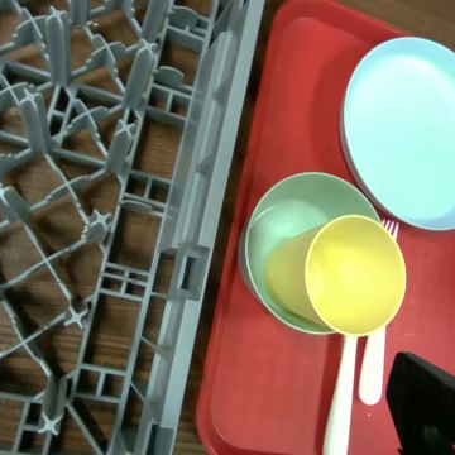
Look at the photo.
- Swinging the camera to the right, is the yellow cup lost from view earlier or later than the middle of the current shot?
(a) earlier (b) later
- b
- If each half of the frame held a separate inventory, which half's inventory, left or right, would be missing the yellow cup?
(a) left (b) right
- a
